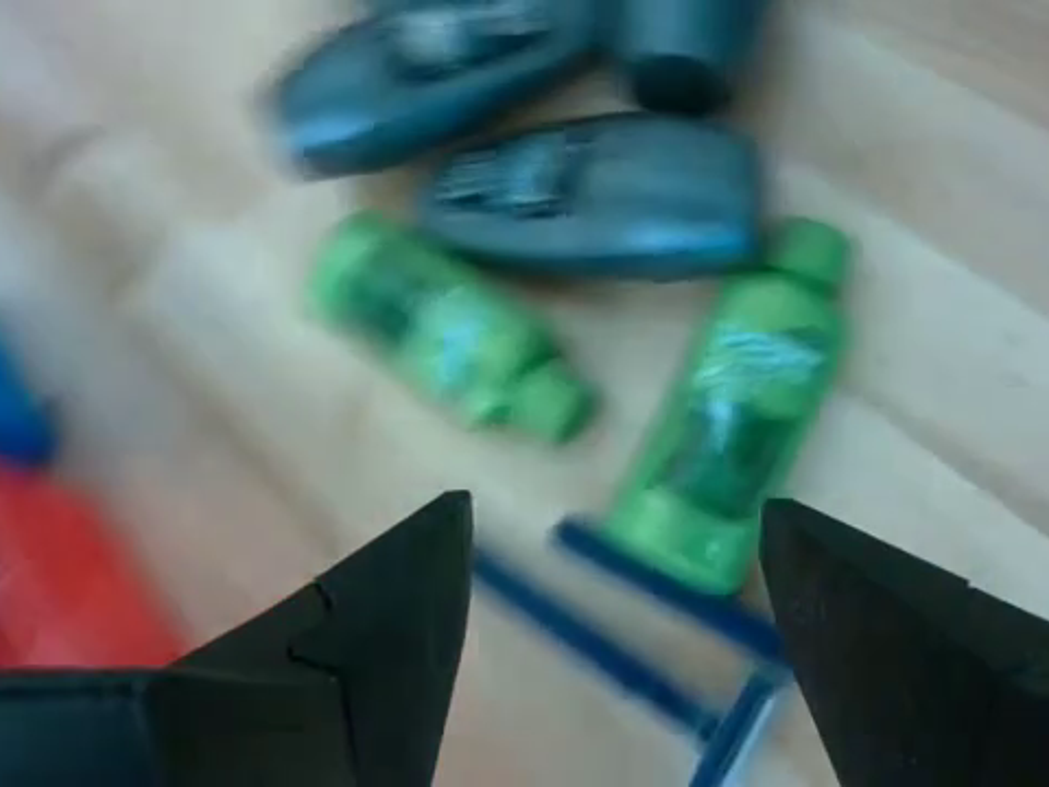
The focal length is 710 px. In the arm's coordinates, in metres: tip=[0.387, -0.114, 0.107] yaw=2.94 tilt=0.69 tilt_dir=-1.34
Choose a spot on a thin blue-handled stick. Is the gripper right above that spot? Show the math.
Thin blue-handled stick: at (632, 667)
Spot straight below the gripper: (694, 552)
Gap right in the image: about -0.022 m
Gap up in the image: about -0.030 m
Image right, in the arm's axes = (cos(yaw), sin(yaw)) = (cos(2.94), sin(2.94)) = (-0.980, 0.200)
Image up, in the arm's axes = (-sin(yaw), cos(yaw)) = (-0.200, -0.980)
Move = gap right * image right + gap up * image up = -0.022 * (-0.980, 0.200) + (-0.030) * (-0.200, -0.980) = (0.028, 0.025) m
New position = tip + move = (0.387, -0.114) + (0.028, 0.025) = (0.415, -0.089) m
Distance to move = sqrt(0.028^2 + 0.025^2) = 0.038 m
Lined up (within 0.02 m)? 0.038 >= 0.02, so no
